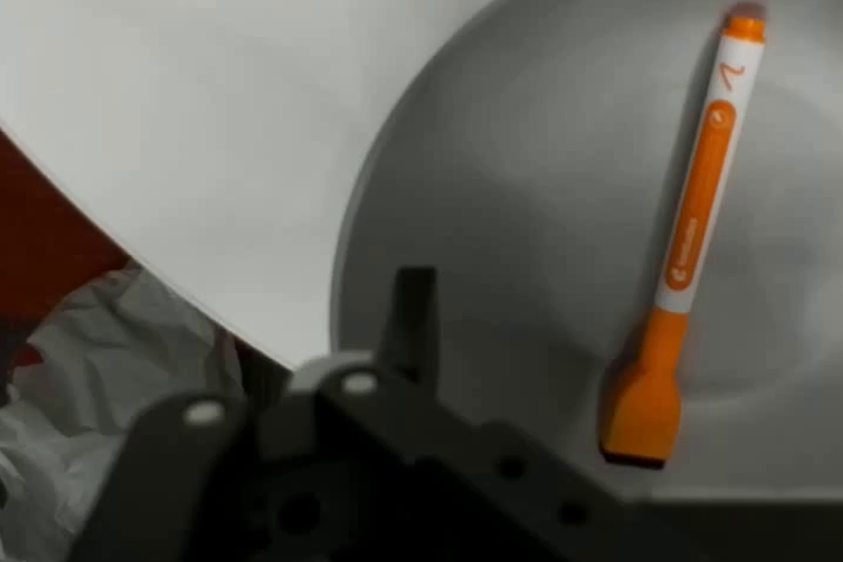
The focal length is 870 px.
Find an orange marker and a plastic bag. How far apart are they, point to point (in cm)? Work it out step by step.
Orange marker: pixel (639, 415), depth: about 22.1 cm
Plastic bag: pixel (123, 350), depth: about 87.2 cm
Gap in the image plane: about 42.8 cm
Depth gap = 87.2 - 22.1 = 65.1 cm
Distance = sqrt(gap in the image plane^2 + depth gap^2) = sqrt(42.8^2 + 65.1^2) = 77.9 cm
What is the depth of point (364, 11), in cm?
21.9
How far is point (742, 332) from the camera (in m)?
0.236
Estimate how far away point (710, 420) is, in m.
0.238
